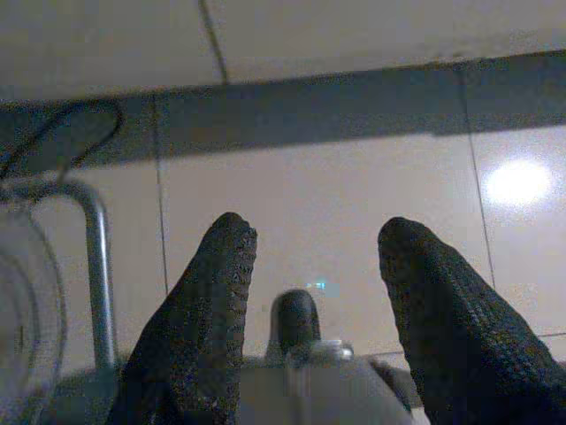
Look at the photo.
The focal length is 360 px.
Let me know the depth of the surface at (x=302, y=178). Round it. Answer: 65 cm
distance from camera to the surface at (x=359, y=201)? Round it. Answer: 65 cm
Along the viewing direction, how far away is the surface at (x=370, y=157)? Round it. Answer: 66 cm
